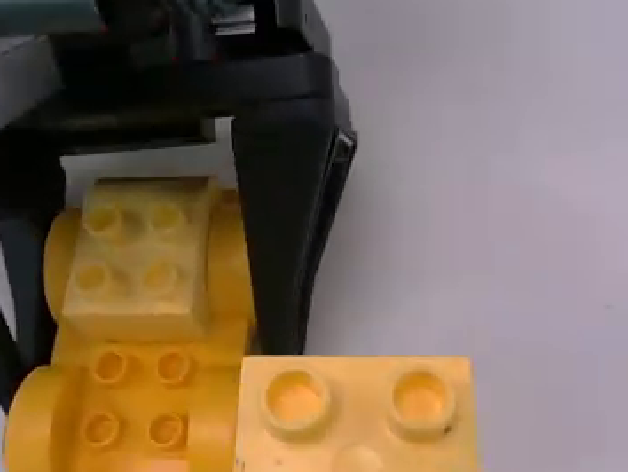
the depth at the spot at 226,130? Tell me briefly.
Looks like 24.0 cm.
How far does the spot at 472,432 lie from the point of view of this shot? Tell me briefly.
Looks like 9.1 cm.
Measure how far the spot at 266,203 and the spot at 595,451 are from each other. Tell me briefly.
About 11.1 cm apart.
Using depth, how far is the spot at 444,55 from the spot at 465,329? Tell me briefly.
My estimate is 10.3 cm.
